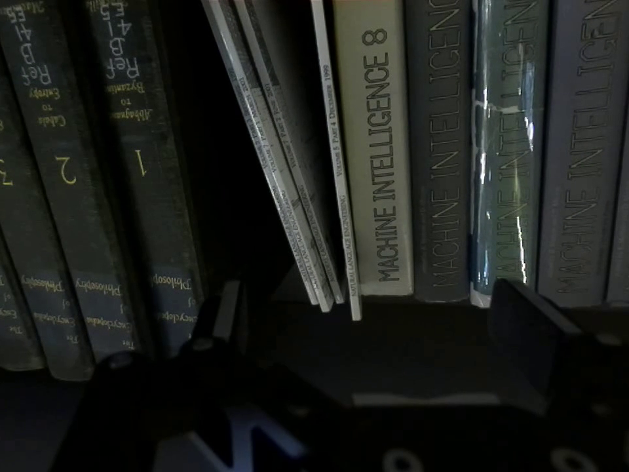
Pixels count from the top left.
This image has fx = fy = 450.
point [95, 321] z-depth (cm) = 29.7
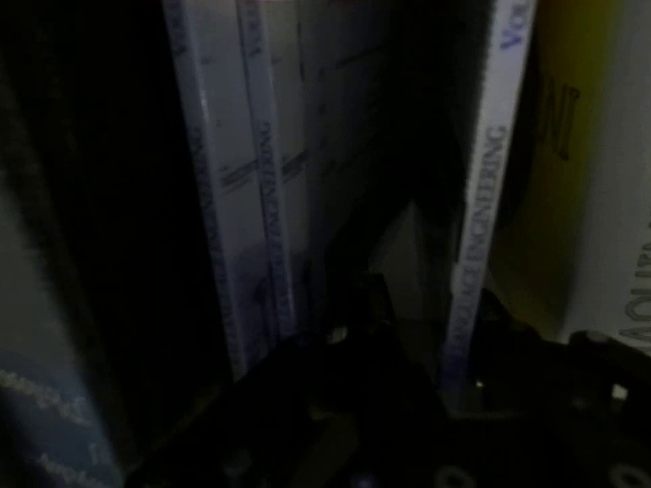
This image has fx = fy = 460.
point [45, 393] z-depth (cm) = 9.5
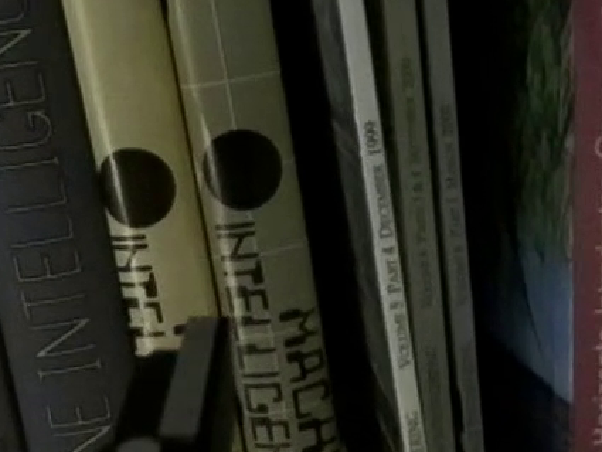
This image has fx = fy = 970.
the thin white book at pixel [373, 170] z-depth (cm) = 22.8
